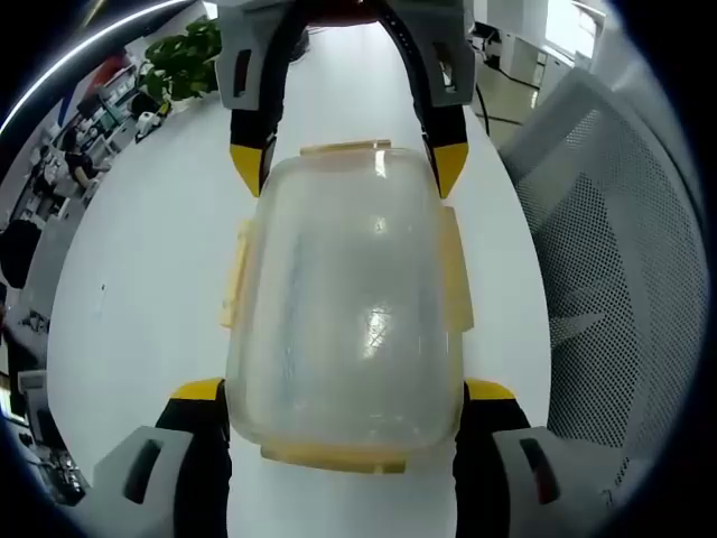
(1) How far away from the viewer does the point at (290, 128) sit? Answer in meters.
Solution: 0.287 m.
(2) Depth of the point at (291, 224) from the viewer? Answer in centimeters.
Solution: 12.7 cm.
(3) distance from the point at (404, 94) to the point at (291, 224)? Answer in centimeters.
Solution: 32.4 cm.
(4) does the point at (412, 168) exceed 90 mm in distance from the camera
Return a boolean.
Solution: True
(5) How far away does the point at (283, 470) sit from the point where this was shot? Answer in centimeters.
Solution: 12.8 cm.
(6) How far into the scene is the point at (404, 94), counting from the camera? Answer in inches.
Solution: 11.5 in.
